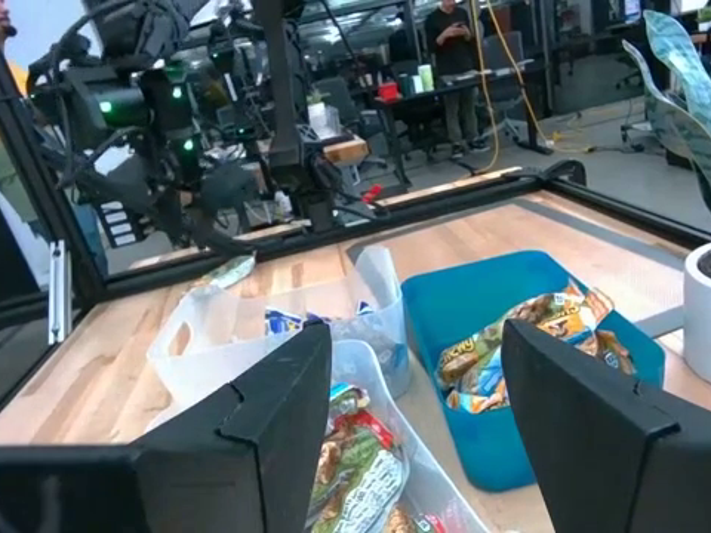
Q: From the camera's point of view, is point x=677, y=361 or point x=71, y=338 farther away?
A: point x=71, y=338
Q: Looking at this photo, what's the depth of point x=405, y=33?
A: 140.9 inches
Q: Estimate depth: point x=627, y=104.
A: 169.5 inches
